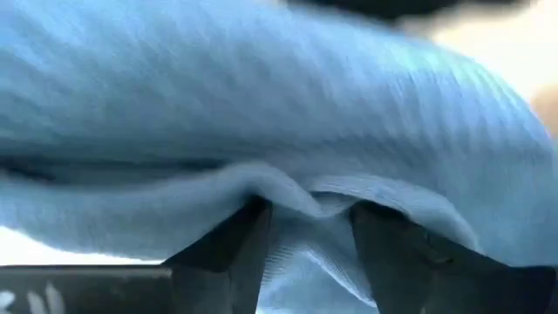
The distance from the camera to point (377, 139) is 9.2 cm.
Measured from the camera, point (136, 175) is 9.3 cm away.
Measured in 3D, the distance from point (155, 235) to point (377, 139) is 8.2 cm.
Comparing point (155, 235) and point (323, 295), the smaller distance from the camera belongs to point (155, 235).
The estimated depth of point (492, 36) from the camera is 8.4 cm.
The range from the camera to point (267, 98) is 8.4 cm.
